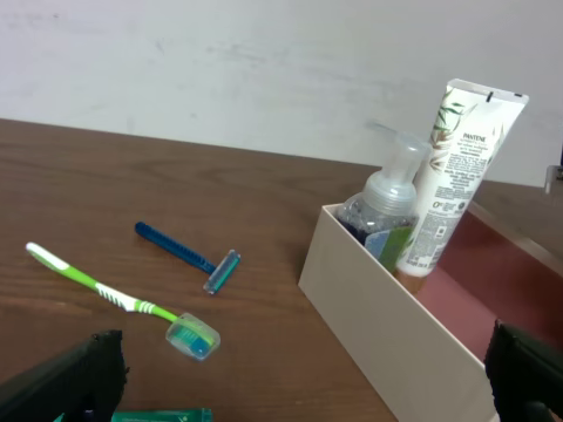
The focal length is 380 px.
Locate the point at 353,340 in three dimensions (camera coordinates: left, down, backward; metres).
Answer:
(-0.060, 0.106, -0.310)

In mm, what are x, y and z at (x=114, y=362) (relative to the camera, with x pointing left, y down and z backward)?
(40, 36, -92)

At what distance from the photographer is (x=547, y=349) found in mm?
76

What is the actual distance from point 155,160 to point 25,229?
20.1 centimetres

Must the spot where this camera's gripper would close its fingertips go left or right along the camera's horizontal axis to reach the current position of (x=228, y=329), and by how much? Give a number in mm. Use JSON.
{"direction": "left", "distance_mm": 47}

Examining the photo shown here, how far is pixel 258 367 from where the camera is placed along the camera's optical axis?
29.1 cm

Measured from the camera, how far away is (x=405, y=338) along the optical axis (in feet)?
0.850

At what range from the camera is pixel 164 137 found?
59.4 centimetres

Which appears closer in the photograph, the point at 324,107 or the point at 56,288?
the point at 56,288

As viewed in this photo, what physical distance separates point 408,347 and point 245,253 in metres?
0.198

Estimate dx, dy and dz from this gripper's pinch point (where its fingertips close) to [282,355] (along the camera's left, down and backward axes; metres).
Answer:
(0.003, 0.082, -0.209)

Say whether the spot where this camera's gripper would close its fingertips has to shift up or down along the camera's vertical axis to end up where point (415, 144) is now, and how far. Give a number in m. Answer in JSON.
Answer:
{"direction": "up", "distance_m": 0.085}

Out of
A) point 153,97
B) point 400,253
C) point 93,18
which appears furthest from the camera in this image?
point 153,97

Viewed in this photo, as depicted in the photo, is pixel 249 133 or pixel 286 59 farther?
pixel 249 133

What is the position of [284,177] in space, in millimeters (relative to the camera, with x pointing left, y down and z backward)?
(-5, -50, -572)

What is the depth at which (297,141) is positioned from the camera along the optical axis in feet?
2.075

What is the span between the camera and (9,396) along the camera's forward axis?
6.6cm

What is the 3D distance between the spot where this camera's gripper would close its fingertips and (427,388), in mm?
197

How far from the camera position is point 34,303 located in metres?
0.302

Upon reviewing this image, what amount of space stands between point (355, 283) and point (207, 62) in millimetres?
396

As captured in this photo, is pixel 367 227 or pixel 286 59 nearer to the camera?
pixel 367 227

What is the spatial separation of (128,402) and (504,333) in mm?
243

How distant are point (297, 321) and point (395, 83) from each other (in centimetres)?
43.7

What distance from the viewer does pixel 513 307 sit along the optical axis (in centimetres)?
35.9

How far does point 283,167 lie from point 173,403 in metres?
0.408

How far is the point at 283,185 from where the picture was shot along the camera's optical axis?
21.63 inches

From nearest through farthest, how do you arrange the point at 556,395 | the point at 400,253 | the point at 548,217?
the point at 556,395 < the point at 400,253 < the point at 548,217
